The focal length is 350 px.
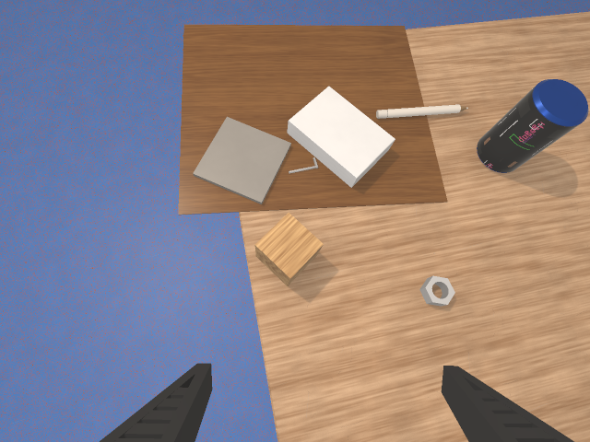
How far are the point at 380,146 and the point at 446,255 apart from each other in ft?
0.547

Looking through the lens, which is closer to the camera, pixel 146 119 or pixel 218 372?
pixel 218 372

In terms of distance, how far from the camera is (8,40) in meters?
1.418

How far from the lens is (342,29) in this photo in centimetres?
56.9

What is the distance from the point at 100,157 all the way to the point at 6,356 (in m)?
0.699

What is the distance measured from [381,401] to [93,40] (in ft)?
5.601

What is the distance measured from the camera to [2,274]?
1.115m

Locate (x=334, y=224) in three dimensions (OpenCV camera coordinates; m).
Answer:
(0.051, 0.004, 0.456)

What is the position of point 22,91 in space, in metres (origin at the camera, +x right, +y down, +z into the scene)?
(-1.051, -0.500, 1.345)

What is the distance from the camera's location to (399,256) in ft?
1.471

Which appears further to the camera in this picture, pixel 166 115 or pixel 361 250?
pixel 166 115

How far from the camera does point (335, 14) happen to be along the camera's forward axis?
161.6cm

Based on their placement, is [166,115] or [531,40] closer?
[531,40]

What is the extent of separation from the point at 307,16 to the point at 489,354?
5.327ft

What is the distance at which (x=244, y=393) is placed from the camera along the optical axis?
1057 millimetres

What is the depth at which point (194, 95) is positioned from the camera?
503mm

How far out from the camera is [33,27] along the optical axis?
1.451m
